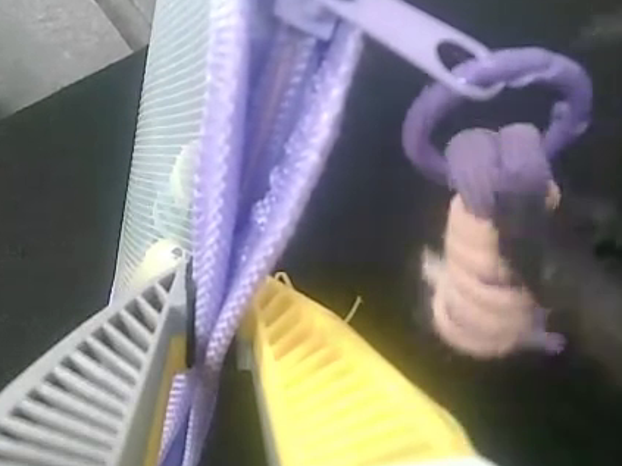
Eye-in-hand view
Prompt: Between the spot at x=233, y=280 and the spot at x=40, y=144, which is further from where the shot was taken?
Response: the spot at x=40, y=144

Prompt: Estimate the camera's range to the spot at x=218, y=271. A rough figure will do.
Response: 116 millimetres

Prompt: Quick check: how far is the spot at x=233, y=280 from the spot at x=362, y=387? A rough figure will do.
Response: 31 millimetres

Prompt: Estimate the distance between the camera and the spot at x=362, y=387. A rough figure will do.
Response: 100 millimetres

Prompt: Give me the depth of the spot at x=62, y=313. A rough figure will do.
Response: 307 millimetres

